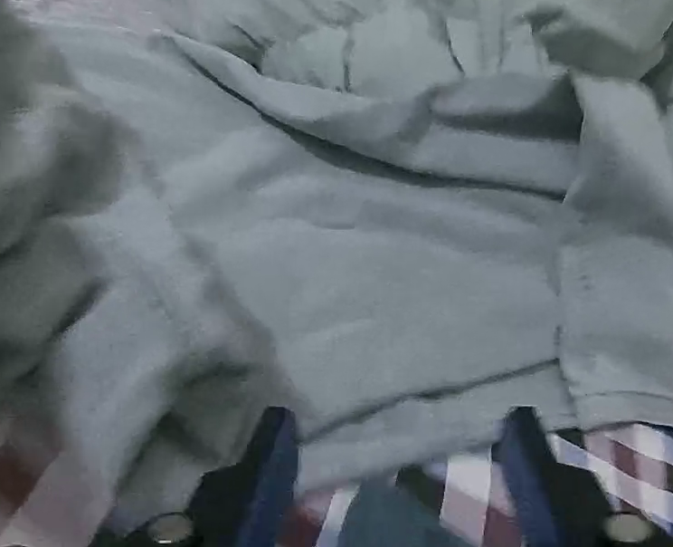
Along the viewing direction, how far away is point 170,180? Give it in centimetres.
Answer:
27.5cm
Is point 168,343 set back farther from the camera than point 363,117? Answer yes or no.
Answer:
no
Which one is more in the foreground, point 637,51 or point 307,532?
Answer:
point 307,532
Point 363,117 and point 396,297: distance? Give it in centimetres.
Answer:
11.2cm
Next, the distance between point 168,343 and point 170,180. Give it in centimetres.
Answer:
13.2cm
